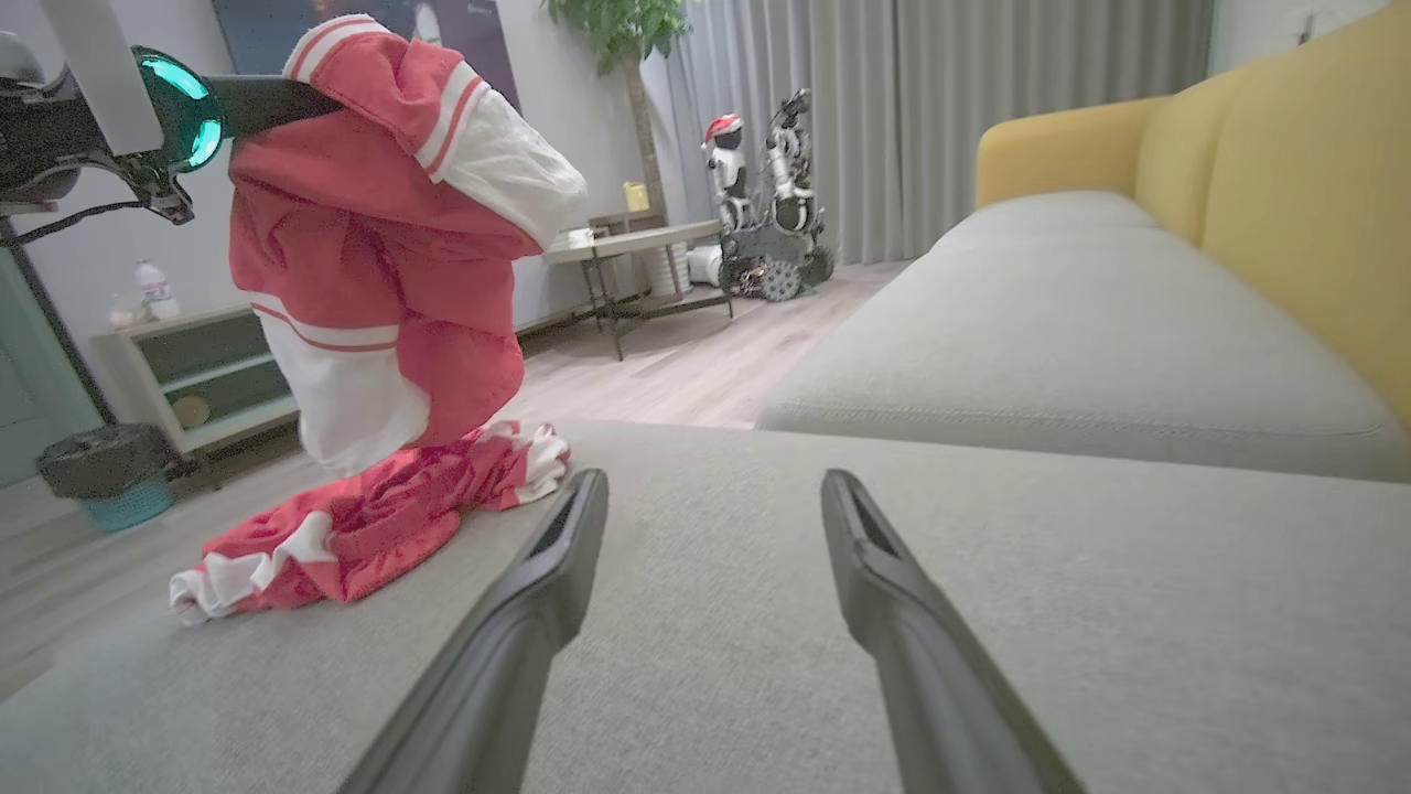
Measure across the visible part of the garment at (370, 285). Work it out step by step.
Actual span: about 23.9 cm
Edges: (312, 455), (452, 51)
Span in the image = sqrt((452 - 312)^2 + (455 - 51)^2) = 428 px
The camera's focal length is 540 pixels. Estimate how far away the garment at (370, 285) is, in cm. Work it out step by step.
Depth = focal length * actual span / span in the image = 540 * 23.9 / 428 = 30.2 cm
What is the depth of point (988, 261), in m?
0.98
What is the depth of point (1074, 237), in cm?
110.3
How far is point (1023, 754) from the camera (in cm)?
5.4
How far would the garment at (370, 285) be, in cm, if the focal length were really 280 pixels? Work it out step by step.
Depth = focal length * actual span / span in the image = 280 * 23.9 / 428 = 15.6 cm
